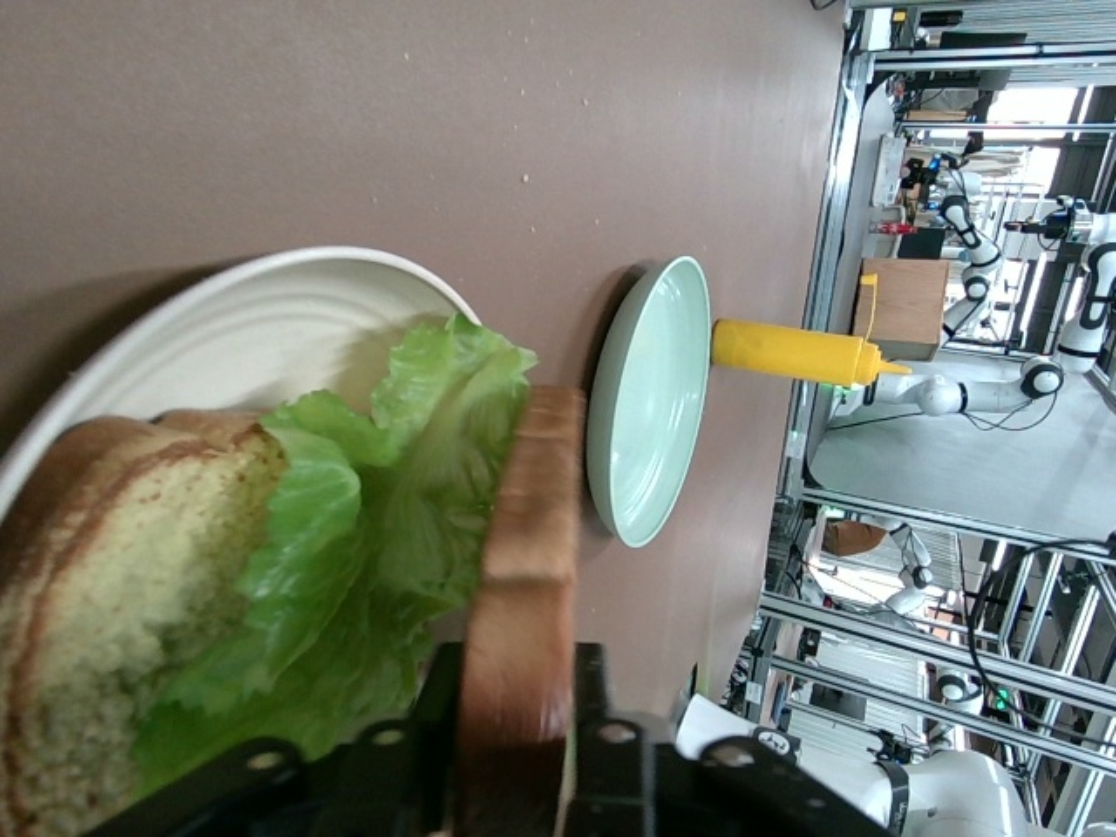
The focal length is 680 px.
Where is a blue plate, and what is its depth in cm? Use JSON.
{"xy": [653, 367], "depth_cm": 49.0}
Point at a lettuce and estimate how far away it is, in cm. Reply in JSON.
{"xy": [381, 501], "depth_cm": 19.9}
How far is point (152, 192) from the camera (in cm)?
15.7
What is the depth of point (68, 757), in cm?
13.6
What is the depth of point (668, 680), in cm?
78.1
